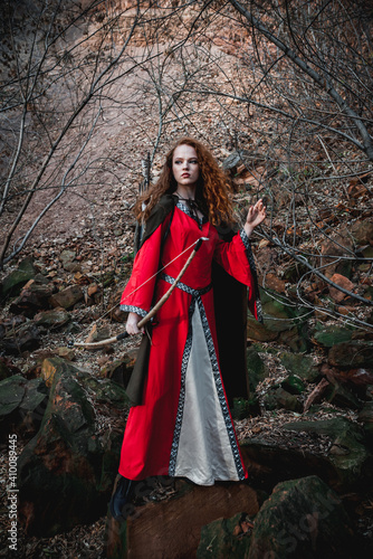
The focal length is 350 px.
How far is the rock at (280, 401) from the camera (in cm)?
326.8
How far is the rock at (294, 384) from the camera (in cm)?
341.6
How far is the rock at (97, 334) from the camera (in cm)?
459.0
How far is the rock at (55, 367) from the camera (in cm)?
349.6
